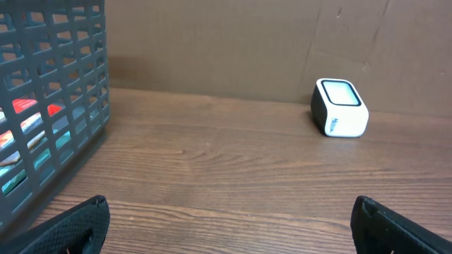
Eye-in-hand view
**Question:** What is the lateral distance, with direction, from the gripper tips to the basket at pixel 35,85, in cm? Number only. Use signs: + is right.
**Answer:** -19.0

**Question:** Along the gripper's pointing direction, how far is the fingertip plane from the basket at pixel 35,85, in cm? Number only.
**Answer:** 15.0

